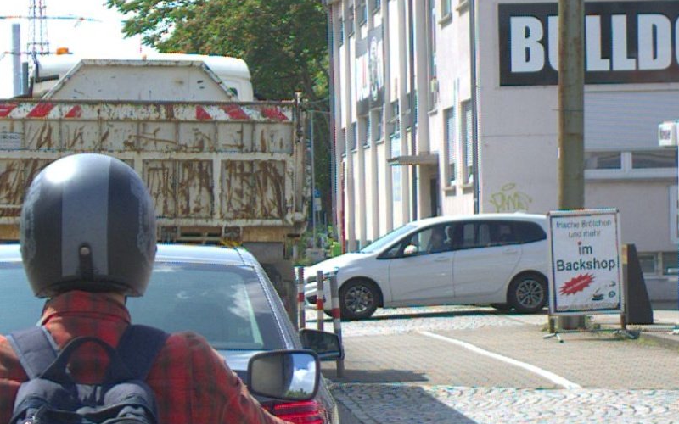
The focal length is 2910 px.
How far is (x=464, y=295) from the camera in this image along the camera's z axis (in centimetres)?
4643

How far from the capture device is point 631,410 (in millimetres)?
22435

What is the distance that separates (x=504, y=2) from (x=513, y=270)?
5536 mm

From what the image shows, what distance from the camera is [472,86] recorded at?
5573 cm

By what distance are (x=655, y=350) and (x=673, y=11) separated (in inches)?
764

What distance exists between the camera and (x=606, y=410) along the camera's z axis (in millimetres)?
22658

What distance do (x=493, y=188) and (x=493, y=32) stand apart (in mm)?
2782

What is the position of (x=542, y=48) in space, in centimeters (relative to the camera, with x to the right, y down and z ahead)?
(346, -276, 4986)

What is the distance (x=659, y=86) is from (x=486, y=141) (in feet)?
13.7

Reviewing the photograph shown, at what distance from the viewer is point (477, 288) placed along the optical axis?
46470mm

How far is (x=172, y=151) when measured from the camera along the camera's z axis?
2154 centimetres

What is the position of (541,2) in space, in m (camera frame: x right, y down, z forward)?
(3.44, -3.53, 49.80)

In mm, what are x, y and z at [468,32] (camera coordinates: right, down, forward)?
(2472, -3403, 55794)

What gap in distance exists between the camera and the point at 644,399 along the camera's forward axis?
75.8 ft

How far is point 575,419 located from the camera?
71.7 ft

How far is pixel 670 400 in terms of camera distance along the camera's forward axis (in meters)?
22.9
